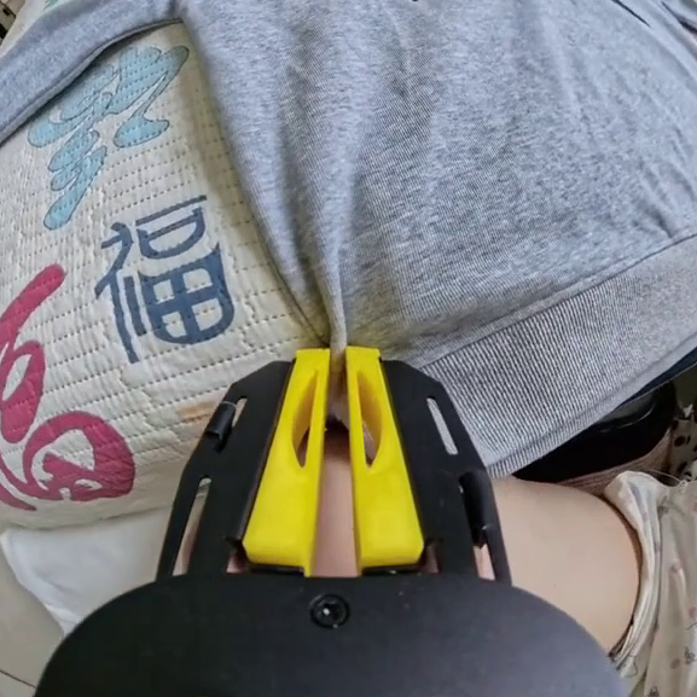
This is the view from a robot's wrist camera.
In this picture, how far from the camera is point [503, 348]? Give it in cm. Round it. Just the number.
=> 15
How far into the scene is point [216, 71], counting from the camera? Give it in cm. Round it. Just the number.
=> 16
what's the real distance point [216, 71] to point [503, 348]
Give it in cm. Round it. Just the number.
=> 24
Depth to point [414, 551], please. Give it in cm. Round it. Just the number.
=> 6
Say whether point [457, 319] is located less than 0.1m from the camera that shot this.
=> no
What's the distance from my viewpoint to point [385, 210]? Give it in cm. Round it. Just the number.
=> 16
